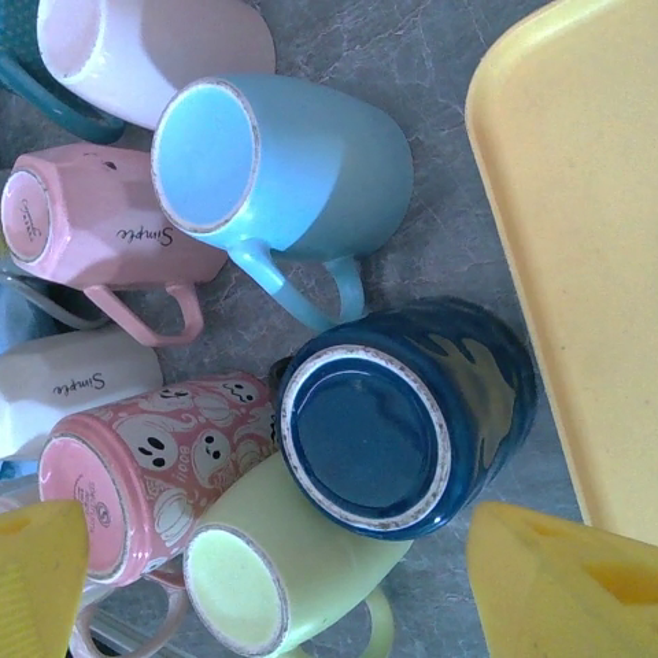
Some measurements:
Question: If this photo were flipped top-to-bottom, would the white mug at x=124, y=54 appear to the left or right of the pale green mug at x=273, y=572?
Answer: left

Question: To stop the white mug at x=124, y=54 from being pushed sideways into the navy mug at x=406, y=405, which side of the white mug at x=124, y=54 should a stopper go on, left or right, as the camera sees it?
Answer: right

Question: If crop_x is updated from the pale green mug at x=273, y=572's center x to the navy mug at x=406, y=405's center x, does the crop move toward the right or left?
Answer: right

